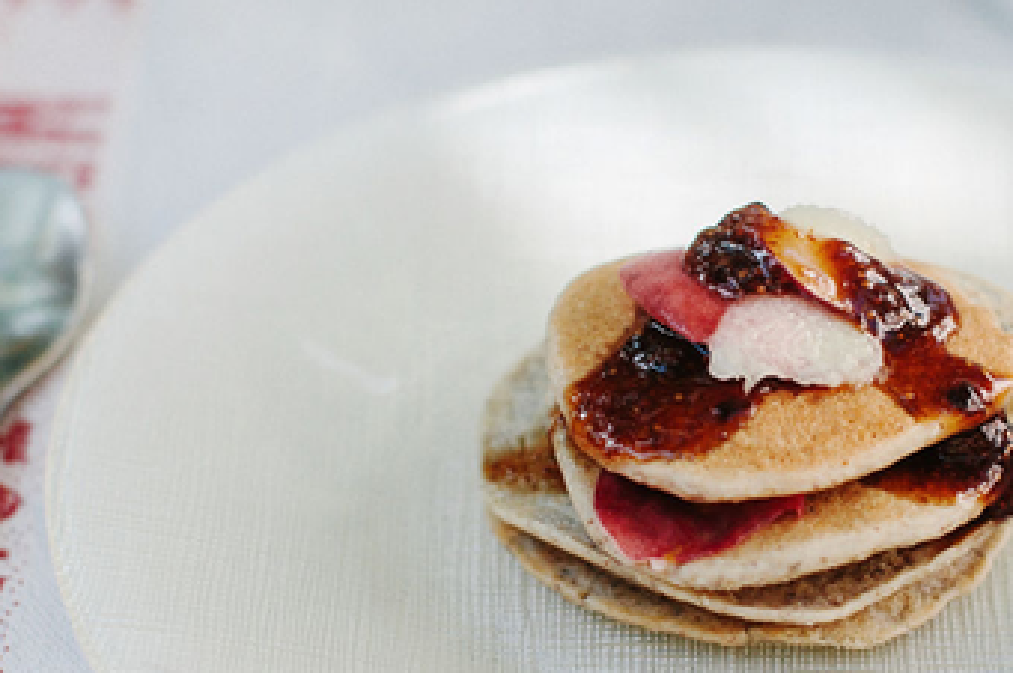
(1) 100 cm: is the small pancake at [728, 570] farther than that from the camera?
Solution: no
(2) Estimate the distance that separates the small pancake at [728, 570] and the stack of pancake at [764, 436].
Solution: 2.3 cm
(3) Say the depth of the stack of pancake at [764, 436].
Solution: 54.7 cm
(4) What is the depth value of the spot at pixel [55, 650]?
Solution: 56.9 cm
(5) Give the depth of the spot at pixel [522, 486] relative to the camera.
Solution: 57.3 cm
